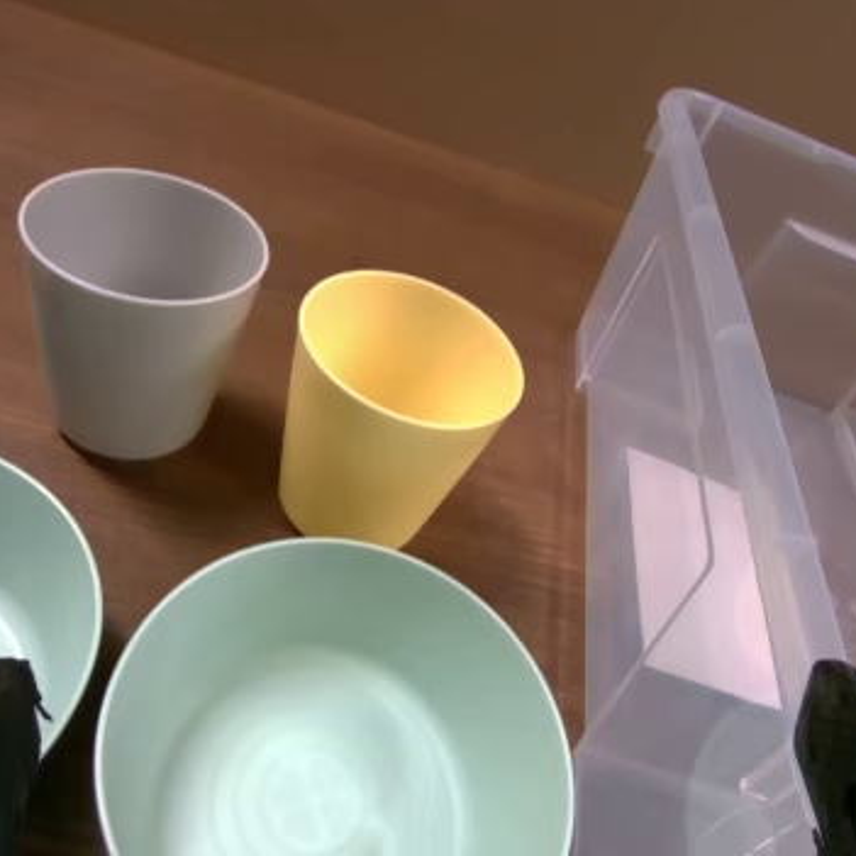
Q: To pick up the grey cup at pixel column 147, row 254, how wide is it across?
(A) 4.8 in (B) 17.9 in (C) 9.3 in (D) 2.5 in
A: (D) 2.5 in
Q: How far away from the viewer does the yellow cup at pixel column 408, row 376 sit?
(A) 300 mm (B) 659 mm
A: (A) 300 mm
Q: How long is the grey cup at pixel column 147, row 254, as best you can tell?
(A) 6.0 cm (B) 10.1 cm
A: (B) 10.1 cm
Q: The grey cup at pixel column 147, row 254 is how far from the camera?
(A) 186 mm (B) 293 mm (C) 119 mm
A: (B) 293 mm
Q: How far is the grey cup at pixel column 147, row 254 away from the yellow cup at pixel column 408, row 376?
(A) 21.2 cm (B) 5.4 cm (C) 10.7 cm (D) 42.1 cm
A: (C) 10.7 cm
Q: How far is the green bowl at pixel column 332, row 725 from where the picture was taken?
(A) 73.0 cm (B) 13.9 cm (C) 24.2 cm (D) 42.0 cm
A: (C) 24.2 cm
